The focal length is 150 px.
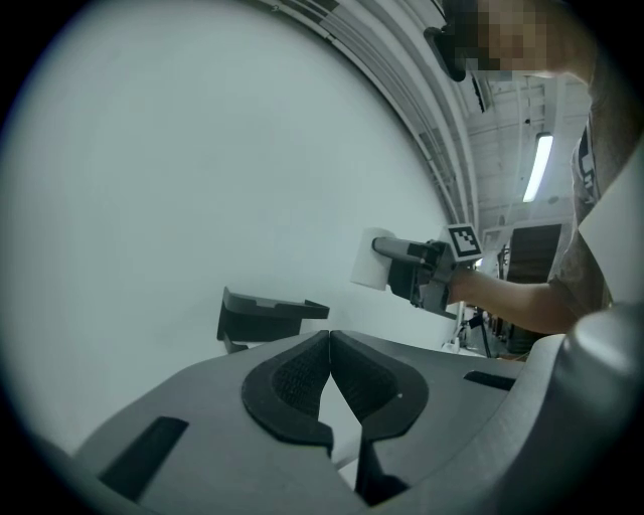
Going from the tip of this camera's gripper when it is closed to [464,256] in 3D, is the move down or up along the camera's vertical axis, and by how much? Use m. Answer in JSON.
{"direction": "up", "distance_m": 0.053}

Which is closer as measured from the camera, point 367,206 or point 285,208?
point 285,208

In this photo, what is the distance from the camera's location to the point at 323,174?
0.39m

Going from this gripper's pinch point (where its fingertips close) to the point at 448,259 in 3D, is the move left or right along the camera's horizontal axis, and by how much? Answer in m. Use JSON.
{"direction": "right", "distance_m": 0.177}

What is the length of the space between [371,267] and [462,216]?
2.91 metres

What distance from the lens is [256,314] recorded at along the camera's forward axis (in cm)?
18.0

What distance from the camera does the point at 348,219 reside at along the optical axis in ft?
1.47

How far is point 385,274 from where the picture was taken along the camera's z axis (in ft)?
0.83

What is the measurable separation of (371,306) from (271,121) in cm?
62.9

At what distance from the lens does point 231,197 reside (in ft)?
0.80

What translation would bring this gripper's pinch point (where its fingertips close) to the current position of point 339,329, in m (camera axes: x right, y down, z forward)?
(0.036, 0.152, 0.294)

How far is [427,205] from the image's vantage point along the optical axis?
1.15 metres

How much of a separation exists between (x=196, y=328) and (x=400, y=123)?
73.04 inches

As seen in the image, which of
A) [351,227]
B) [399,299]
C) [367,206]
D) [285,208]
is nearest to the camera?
[285,208]

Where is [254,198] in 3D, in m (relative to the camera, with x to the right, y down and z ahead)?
(-0.136, -0.114, 0.270)

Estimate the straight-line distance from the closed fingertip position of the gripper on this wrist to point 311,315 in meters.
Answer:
0.14

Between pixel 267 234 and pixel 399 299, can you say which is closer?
pixel 267 234

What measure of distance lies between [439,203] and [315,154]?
202.5 centimetres

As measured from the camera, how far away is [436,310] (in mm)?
196

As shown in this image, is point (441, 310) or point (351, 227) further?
point (351, 227)

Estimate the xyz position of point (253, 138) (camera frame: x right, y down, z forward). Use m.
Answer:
(-0.155, -0.260, 0.264)

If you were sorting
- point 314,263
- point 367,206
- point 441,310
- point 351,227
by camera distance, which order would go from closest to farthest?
point 441,310 < point 314,263 < point 351,227 < point 367,206

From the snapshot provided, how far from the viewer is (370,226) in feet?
1.72

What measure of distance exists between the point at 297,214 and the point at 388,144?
836 millimetres

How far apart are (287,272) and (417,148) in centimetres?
184.5

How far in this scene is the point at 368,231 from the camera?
25.2cm

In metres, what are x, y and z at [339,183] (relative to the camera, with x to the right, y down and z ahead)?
(0.047, -0.222, 0.431)
